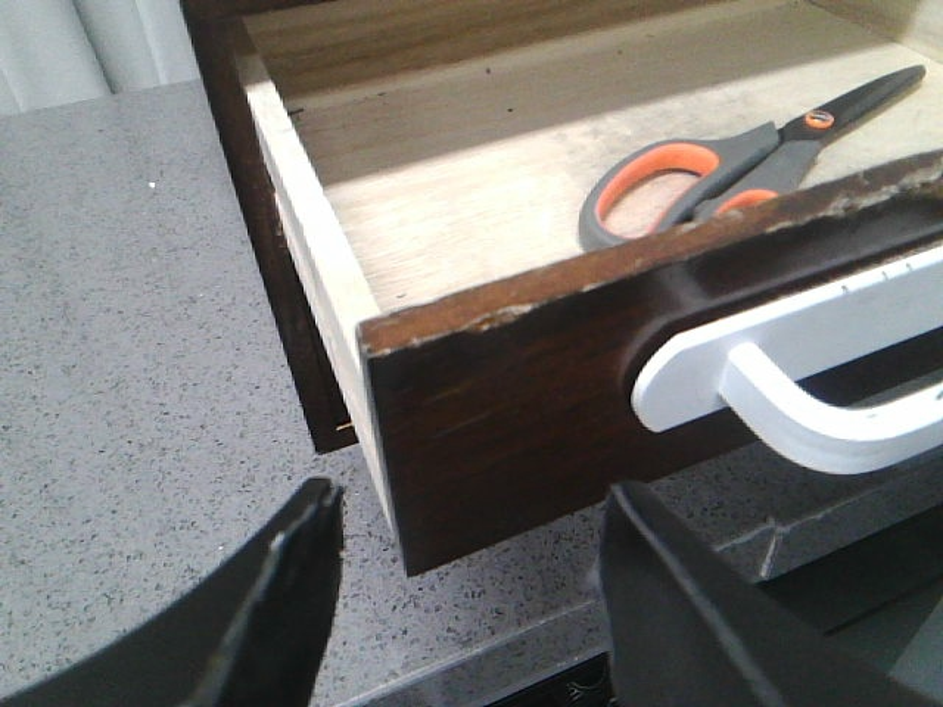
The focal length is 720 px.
Does the TCP fall short of the scissors @ 735,153 after 30cm along its heading? Return a boolean.

False

Moving forward 1cm along where it's aimed, does the hand stay short of the drawer @ 514,396? Return a boolean.

True

Up or down from the gripper's aim in the wrist cam: how far to the drawer @ 514,396? Answer in a sentence.

The vertical component of the drawer @ 514,396's offset from the gripper axis, in the wrist image, is 0.8cm up.

Right or left: which way to slide the gripper toward the scissors @ 735,153? Answer in a sentence.

To line up with the scissors @ 735,153, the gripper must shift right.

Estimate how far the drawer @ 514,396 sits to the left or right of the gripper tips. Answer in a sentence.

Measured left/right from the fingertips, the drawer @ 514,396 sits 0.9cm to the right.

